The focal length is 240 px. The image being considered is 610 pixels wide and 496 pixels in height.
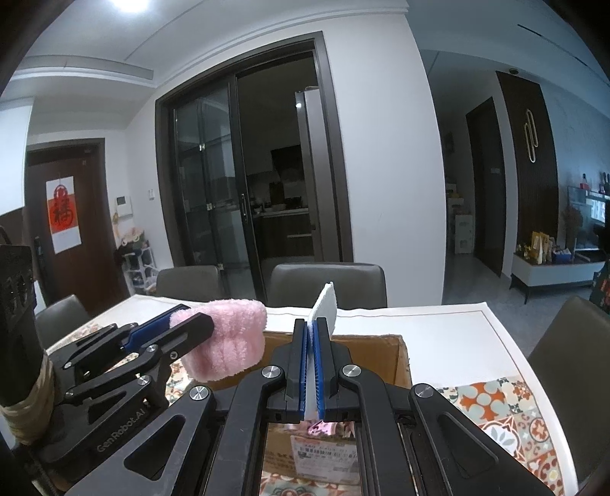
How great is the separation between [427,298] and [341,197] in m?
0.84

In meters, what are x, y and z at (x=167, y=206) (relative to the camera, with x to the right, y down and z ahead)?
(-1.218, -0.486, 1.729)

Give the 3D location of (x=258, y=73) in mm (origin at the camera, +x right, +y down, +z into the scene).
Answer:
(-395, -1502, 1382)

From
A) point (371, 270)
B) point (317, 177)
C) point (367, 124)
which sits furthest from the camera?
point (317, 177)

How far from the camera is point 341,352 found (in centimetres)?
9.1

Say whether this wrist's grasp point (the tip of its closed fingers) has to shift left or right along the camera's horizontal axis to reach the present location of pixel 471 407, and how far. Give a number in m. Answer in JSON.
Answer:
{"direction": "right", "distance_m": 0.258}

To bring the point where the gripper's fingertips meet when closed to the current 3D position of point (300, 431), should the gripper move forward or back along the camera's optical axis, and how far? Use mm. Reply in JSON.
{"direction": "forward", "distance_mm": 26}

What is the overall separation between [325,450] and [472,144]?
11.933 feet

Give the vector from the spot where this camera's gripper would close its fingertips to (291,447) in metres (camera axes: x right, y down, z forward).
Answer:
(-0.016, 0.130, 0.035)

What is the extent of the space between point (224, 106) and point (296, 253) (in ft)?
7.83

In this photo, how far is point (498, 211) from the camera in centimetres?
202.3

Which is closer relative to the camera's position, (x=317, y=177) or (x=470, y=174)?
(x=317, y=177)

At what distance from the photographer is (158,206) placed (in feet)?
5.62

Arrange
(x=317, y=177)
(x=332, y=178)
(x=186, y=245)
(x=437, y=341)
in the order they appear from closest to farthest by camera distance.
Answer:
(x=437, y=341)
(x=332, y=178)
(x=317, y=177)
(x=186, y=245)

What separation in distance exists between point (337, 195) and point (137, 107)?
7.105 ft

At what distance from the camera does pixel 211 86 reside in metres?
1.37

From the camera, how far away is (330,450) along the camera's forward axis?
0.501 feet

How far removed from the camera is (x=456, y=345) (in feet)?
1.33

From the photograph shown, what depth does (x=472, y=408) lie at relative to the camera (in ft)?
0.82

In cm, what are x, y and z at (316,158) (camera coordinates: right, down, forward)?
(5.4, -69.7, 146.5)

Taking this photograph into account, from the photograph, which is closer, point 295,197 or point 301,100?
point 301,100

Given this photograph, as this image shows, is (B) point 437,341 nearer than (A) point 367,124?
Yes

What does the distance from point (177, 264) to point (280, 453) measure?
205.7 centimetres

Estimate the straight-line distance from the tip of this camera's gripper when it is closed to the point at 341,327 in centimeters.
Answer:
44.8

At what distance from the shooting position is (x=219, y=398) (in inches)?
2.66

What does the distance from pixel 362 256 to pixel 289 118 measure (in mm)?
2785

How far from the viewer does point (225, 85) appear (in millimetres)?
1342
